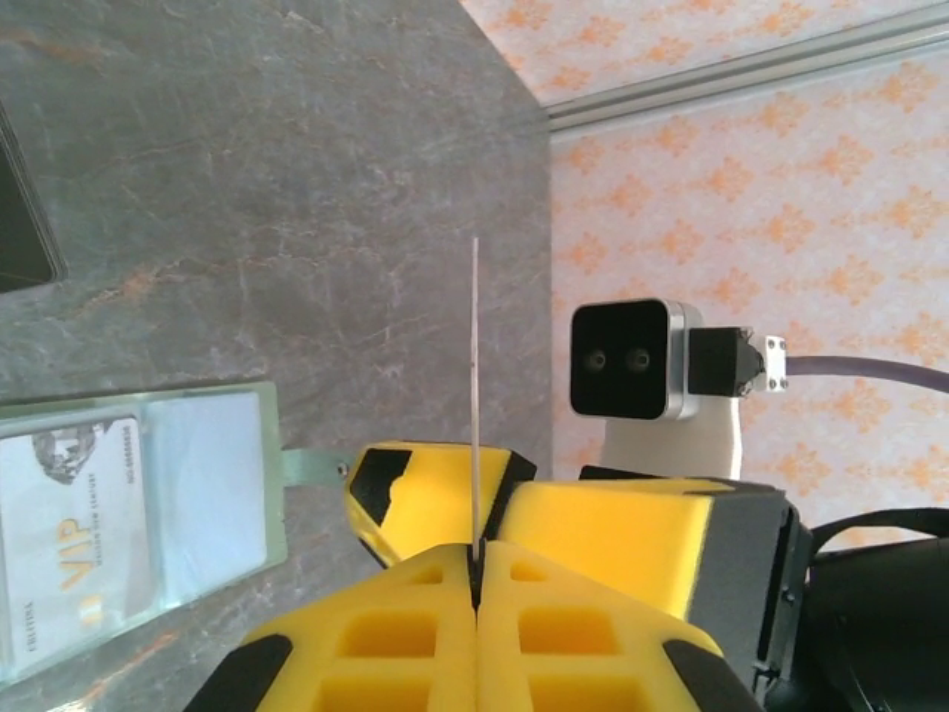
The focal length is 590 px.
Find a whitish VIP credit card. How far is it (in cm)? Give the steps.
Position in the image: (74, 534)
Edge pixels: (64, 428), (84, 639)
Span in pixels = √((84 - 64)² + (639 - 428)²) = 212 px
True span ≈ 8.6 cm
Distance from the camera = focal length · true span / span in pixels = 590 · 8.6 / 212 = 23.9 cm
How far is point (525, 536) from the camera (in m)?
0.117
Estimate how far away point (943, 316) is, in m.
0.607
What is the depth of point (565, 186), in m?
0.834
